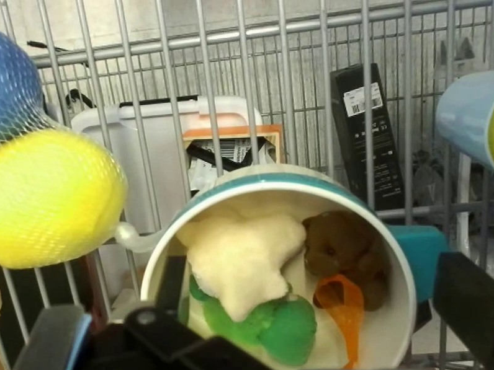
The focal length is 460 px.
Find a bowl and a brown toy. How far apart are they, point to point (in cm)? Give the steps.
Bowl: at (383, 336), depth ~ 21.5 cm
Brown toy: at (346, 251), depth ~ 22.3 cm
Offset in the image plane ~ 4.2 cm
Depth offset = 22.3 - 21.5 = 0.8 cm
Distance = sqrt(offset in the image plane**2 + depth offset**2) = sqrt(4.2**2 + 0.8**2) = 4.3 cm
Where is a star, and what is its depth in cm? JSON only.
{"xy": [244, 261], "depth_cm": 22.7}
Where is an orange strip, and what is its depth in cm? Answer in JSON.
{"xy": [347, 313], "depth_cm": 23.0}
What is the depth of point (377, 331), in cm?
21.9
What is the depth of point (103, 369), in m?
0.109
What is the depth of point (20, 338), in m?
0.299
